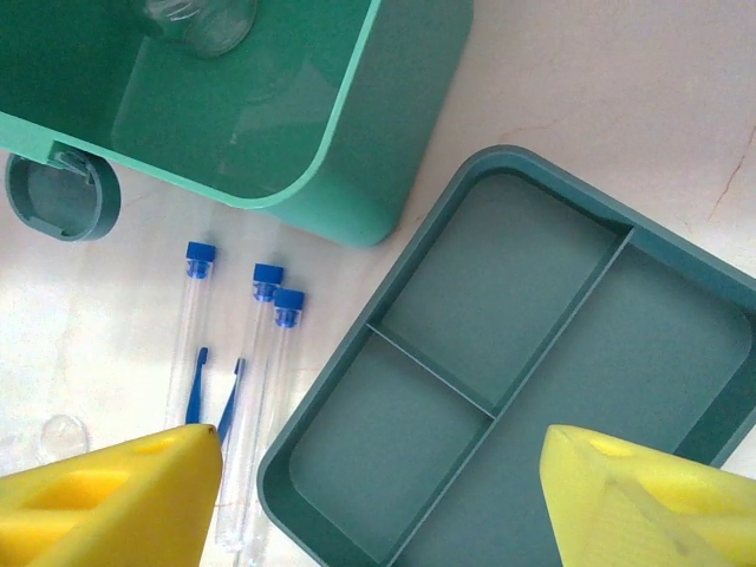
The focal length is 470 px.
- What is the depth gap between the gripper fingertips and the green divided tray @ 539,306, along the approach direction only? Reply in plain English.
- It's 5.1 inches.
- How far should you strafe to line up with the green divided tray @ 539,306? Reply in plain English.
- 3.0 inches right to line up with the green divided tray @ 539,306.
